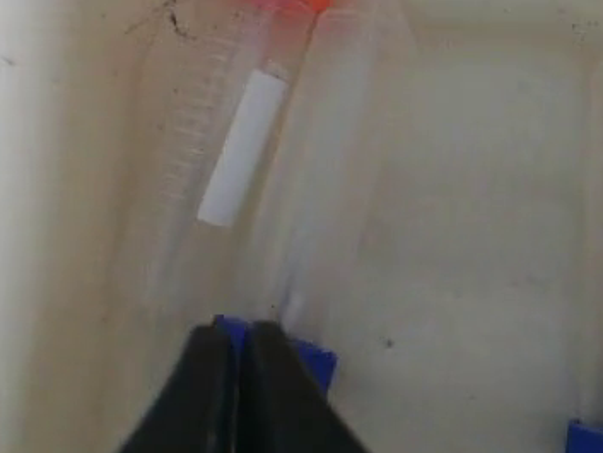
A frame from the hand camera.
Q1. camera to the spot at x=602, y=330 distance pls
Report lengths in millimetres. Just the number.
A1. 233

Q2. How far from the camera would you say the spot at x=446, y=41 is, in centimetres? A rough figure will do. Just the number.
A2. 25

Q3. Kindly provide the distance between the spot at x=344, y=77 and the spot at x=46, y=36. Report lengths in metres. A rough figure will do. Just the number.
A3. 0.09

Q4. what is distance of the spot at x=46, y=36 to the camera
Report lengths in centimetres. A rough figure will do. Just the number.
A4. 19

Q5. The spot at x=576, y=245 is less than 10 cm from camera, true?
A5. Nope.

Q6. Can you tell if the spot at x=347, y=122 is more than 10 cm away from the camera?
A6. Yep.

